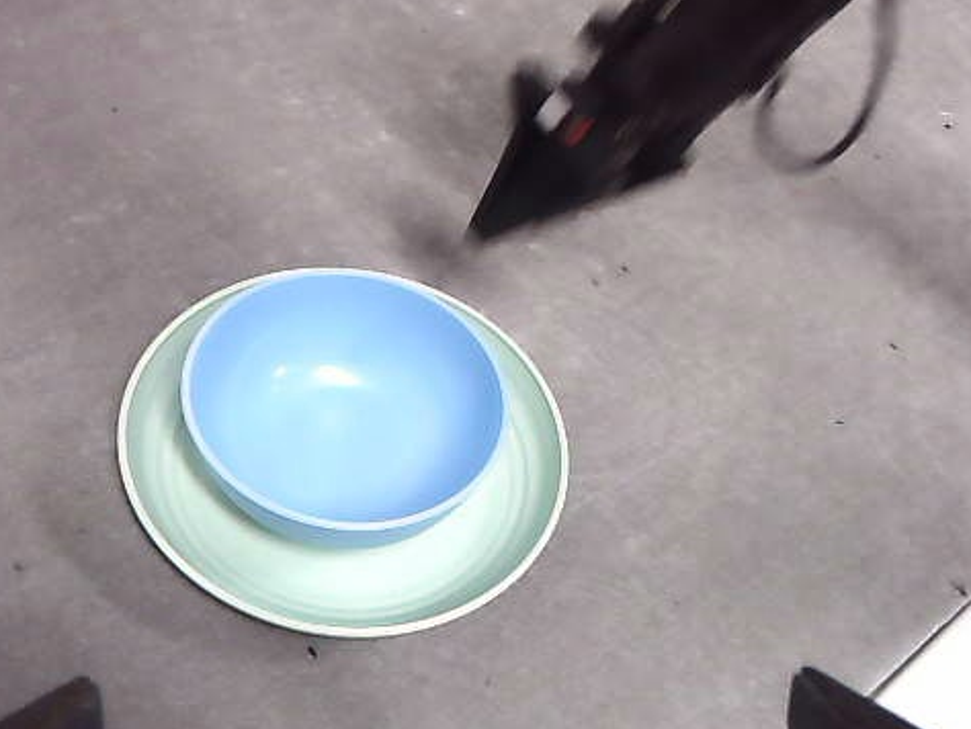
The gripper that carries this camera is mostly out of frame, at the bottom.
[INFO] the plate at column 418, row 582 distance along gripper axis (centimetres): 25
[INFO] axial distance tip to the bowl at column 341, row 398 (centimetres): 32
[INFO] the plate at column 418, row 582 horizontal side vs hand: left
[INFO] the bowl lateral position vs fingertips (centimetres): left 5
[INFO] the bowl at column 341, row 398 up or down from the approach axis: down
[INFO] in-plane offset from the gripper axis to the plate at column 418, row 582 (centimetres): left 1, down 11
